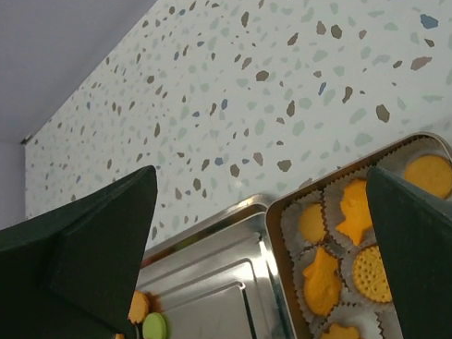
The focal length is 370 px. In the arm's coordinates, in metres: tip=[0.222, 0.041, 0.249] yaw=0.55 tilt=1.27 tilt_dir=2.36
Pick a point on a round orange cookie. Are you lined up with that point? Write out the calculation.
Round orange cookie: pixel (371, 282)
Where the gripper would land if it went straight down: (423, 217)
Error right in the picture ≈ -0.045 m
Error up in the picture ≈ -0.056 m
Picture right, in the arm's axes = (cos(yaw), sin(yaw)) = (cos(0.55), sin(0.55)) = (0.853, 0.523)
Picture up, in the arm's axes = (-sin(yaw), cos(yaw)) = (-0.523, 0.853)
Move = error right * picture right + error up * picture up = -0.045 * (0.853, 0.523) + (-0.056) * (-0.523, 0.853) = (-0.009, -0.071) m
Goal = tip + move = (0.222, 0.041) + (-0.009, -0.071) = (0.213, -0.030) m
Length of the move = sqrt((-0.009)^2 + (-0.071)^2) = 0.072 m
Lined up (within 0.02 m)? 0.072 >= 0.02, so no
